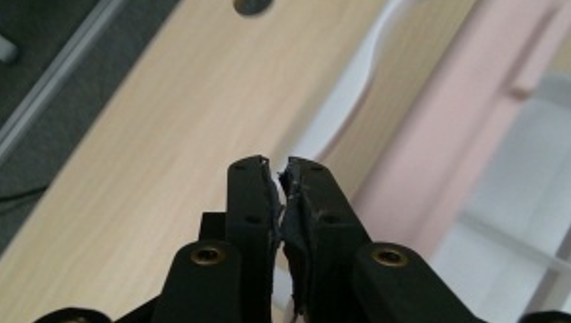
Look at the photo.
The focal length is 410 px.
- Work out how far pixel x=533, y=163 is from the camera's viewpoint. Answer in metres.
- 0.387 m
- From this vantage point, how far off is pixel x=102, y=90? Answer in metres.
- 1.306 m
- If you stretched a string from pixel x=102, y=90 straight to pixel x=333, y=216, how long would it be? Answer in metres.
- 1.389 m
- Which of pixel x=363, y=322 and pixel x=23, y=237 is at the greater distance from the camera?
- pixel x=23, y=237
